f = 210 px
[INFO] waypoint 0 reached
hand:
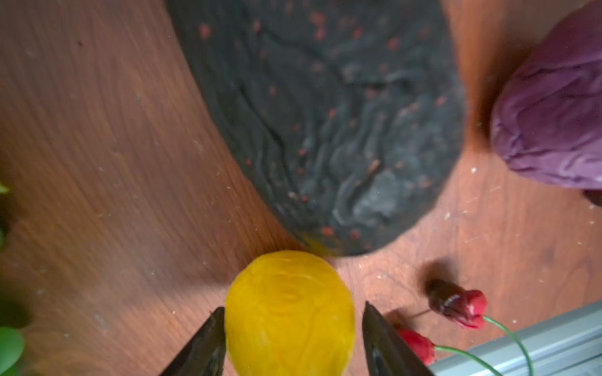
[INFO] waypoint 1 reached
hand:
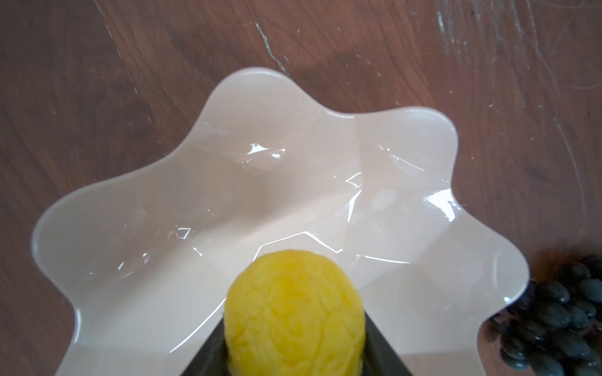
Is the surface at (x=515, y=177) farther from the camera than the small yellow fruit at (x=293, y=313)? yep
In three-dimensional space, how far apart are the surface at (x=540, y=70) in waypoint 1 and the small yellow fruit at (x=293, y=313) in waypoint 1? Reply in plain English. The distance separating the surface at (x=540, y=70) in waypoint 1 and the small yellow fruit at (x=293, y=313) in waypoint 1 is roughly 12.0 inches.
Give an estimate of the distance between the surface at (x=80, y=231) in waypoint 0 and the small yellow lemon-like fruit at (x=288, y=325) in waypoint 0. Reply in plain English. The small yellow lemon-like fruit at (x=288, y=325) in waypoint 0 lies at a distance from the surface at (x=80, y=231) in waypoint 0 of about 3.7 inches.
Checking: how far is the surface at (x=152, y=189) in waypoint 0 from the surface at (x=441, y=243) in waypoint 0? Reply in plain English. The distance separating the surface at (x=152, y=189) in waypoint 0 and the surface at (x=441, y=243) in waypoint 0 is roughly 5.9 inches.
